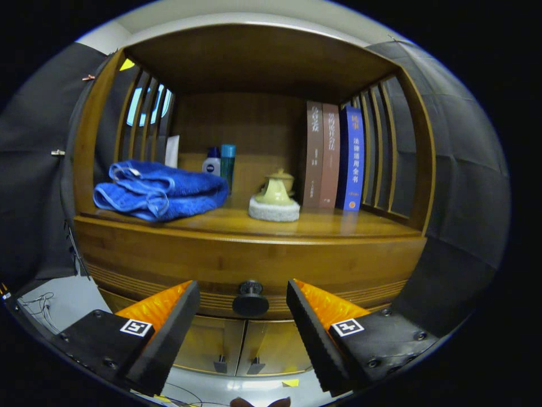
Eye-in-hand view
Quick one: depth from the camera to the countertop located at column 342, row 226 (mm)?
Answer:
About 246mm
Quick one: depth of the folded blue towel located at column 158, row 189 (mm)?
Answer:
About 204mm
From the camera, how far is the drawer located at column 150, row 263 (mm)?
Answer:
About 175mm
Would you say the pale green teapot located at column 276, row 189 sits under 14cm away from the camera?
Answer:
No
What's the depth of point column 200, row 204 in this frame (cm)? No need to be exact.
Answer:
About 25cm
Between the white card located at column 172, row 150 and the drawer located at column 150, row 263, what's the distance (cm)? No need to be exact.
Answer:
About 34cm
